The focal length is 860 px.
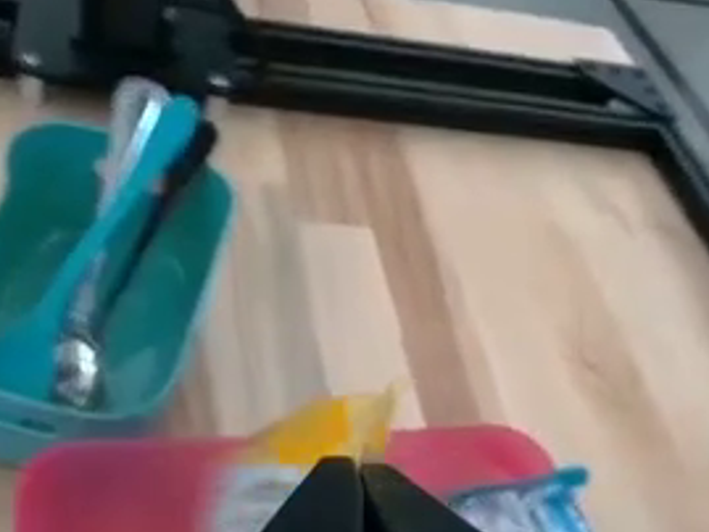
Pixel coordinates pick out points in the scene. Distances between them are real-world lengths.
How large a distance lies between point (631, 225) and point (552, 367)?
6.25 inches

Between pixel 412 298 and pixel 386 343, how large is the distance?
0.04 meters

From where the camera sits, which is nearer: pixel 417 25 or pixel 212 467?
pixel 212 467

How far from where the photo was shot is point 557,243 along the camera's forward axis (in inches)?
20.91

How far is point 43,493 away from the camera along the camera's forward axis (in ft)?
0.84

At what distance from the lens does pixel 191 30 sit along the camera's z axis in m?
0.54

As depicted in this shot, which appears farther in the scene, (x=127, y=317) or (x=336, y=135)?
(x=336, y=135)

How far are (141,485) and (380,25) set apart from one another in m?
0.47

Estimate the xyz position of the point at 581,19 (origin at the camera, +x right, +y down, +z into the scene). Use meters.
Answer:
(0.768, -0.838, 3.137)

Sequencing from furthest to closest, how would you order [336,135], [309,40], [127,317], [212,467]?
[309,40] → [336,135] → [127,317] → [212,467]

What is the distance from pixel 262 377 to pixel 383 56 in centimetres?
30.0

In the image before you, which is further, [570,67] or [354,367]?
[570,67]

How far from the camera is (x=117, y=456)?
0.889 feet

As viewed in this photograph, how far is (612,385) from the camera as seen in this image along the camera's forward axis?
17.80 inches

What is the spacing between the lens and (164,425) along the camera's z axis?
356mm

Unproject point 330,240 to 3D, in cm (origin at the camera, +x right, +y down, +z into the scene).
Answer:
(-1.4, -1.3, 47.5)

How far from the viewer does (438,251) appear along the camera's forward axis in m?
0.49

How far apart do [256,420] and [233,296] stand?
0.248 ft

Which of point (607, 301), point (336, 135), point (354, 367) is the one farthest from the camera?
point (336, 135)

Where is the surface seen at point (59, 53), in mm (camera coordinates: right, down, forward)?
(-169, -120, 489)

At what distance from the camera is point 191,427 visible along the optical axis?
359mm

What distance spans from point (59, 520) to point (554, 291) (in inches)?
12.31

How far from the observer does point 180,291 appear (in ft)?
1.25
